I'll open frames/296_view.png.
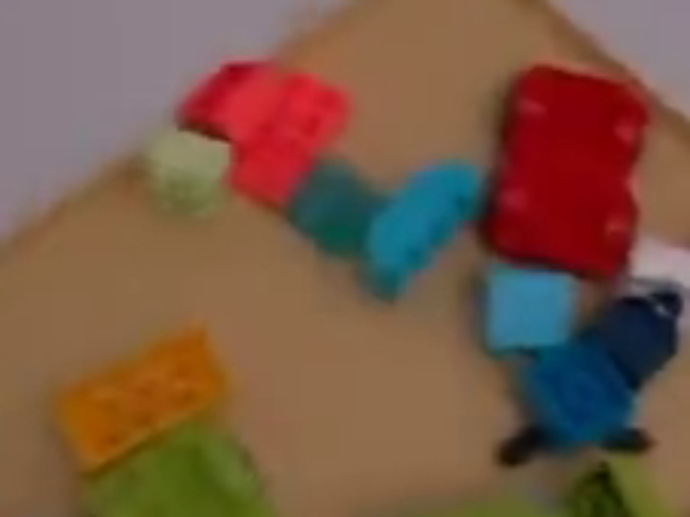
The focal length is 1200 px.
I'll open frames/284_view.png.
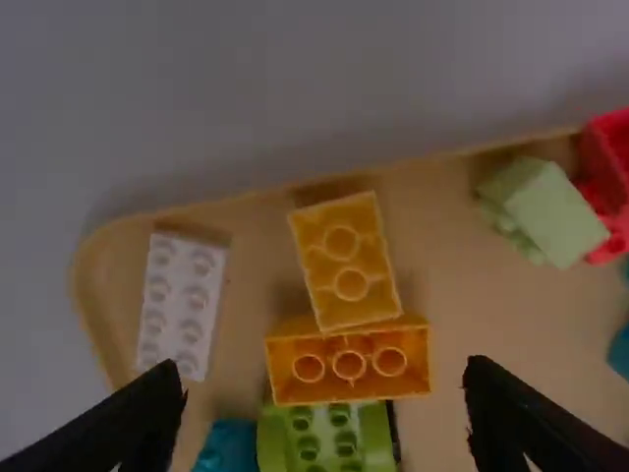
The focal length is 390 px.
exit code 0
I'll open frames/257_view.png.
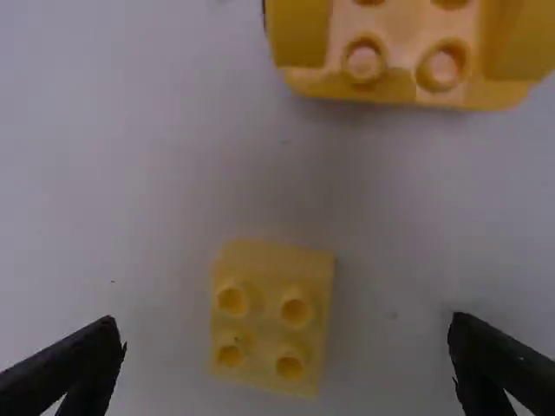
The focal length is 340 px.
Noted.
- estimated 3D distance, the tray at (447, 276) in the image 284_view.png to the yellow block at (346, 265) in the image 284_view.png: 5.2 cm
